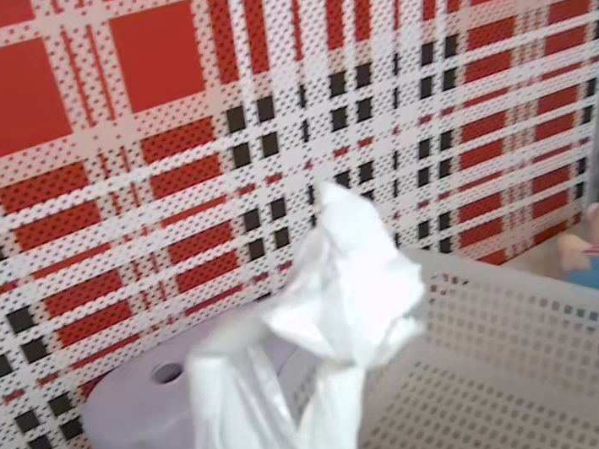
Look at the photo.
Give me the depth of the point at (258,142). Answer in cm. Use a full sentence.
Answer:
The image puts the point at (258,142) at a depth of 54.1 cm.
Checking: how far is the point at (317,3) from the point at (443,10), in cm? Use a full sentence.
Answer:
The actual distance between the point at (317,3) and the point at (443,10) is close to 15.0 cm.
Depth reading at the point at (443,10), in cm? Use a full sentence.
Answer:
In camera coordinates, the point at (443,10) has a depth of 58.8 cm.
hey which is further back, the point at (372,153) or the point at (158,192)
Use a full sentence.
Answer:
Depth comparison of the point at (372,153) and the point at (158,192): the farther is the point at (372,153).
